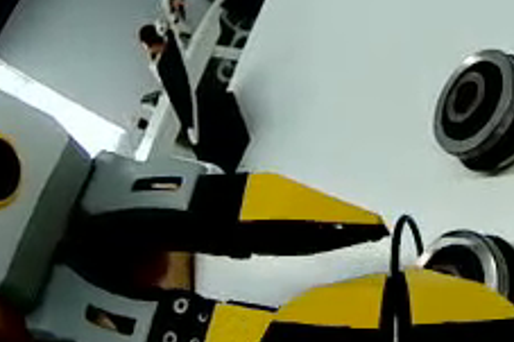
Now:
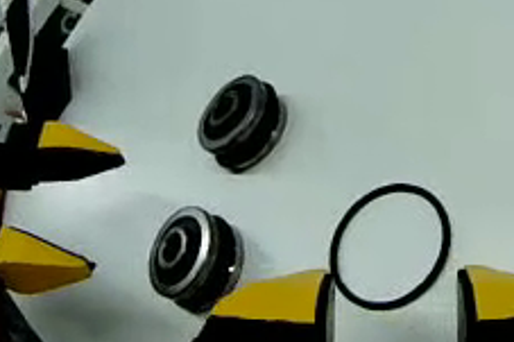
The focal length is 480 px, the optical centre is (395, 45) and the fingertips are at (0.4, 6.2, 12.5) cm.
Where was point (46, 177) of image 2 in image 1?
[266, 251]
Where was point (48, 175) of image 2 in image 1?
[269, 248]
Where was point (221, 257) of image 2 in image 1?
[513, 288]
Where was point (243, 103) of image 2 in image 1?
[492, 85]
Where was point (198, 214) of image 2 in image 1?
[467, 238]
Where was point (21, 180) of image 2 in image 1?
[230, 249]
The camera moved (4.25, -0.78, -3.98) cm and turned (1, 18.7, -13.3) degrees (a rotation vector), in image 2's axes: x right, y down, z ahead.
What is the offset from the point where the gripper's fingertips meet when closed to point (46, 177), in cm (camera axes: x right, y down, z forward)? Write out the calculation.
Same point in image 1: (266, 251)
Lens distortion: too large to triangulate
Estimated depth ~ 18.7 cm
Right of the camera ~ -17.5 cm
Down from the camera ~ 6.6 cm
From the fingertips = (right, down, depth) - fingertips = (-17.5, 6.6, 18.7) - (0.4, 6.2, 12.5) = (-17.9, 0.4, 6.2) cm
Would closing now pinch that exact spot? no
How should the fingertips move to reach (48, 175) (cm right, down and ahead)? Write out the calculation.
Same point in image 1: (269, 248)
Lens distortion: too large to triangulate
Estimated depth ~ 18.7 cm
Right of the camera ~ -17.3 cm
Down from the camera ~ 6.5 cm
From the fingertips = (right, down, depth) - fingertips = (-17.3, 6.5, 18.7) - (0.4, 6.2, 12.5) = (-17.7, 0.3, 6.2) cm
Would closing now pinch that exact spot? no
